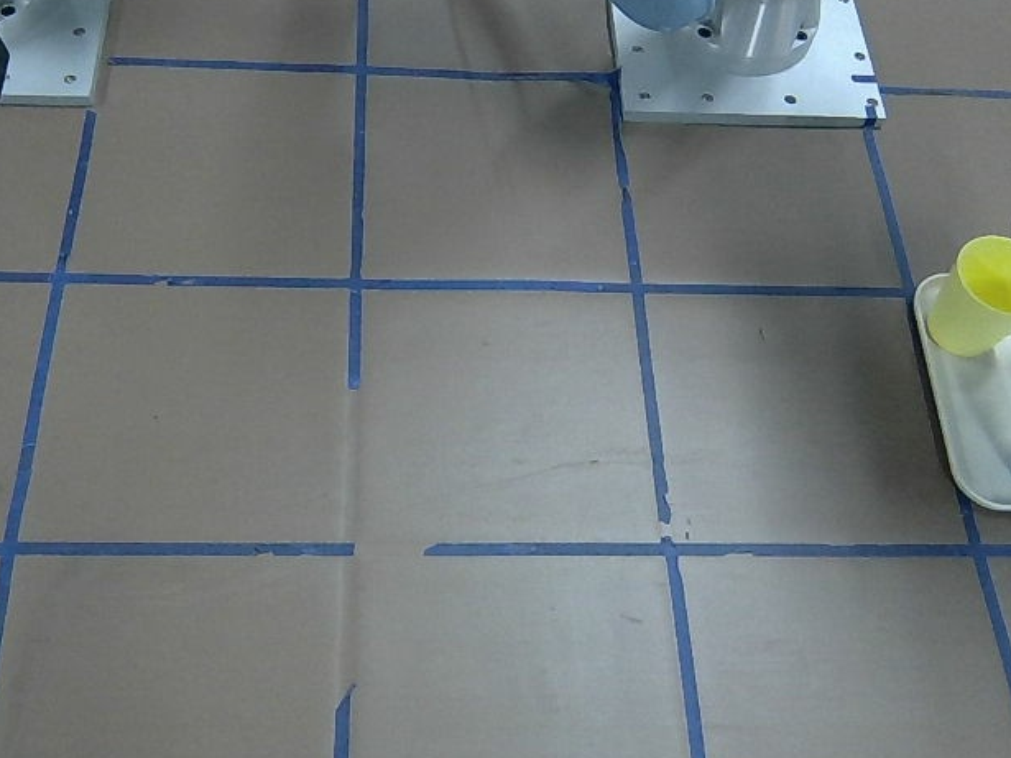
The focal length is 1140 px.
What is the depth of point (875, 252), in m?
1.017
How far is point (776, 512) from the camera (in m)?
0.886
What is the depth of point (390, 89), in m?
1.085
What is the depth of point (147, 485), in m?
0.871
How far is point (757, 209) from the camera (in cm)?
103.2
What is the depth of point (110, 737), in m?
0.776
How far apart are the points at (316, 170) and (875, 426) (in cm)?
52.7
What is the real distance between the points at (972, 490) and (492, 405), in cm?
38.2
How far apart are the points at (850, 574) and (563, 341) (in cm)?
28.8
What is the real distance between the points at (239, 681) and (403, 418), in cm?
23.8
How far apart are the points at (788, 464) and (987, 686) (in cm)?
21.0
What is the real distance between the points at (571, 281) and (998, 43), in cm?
54.3
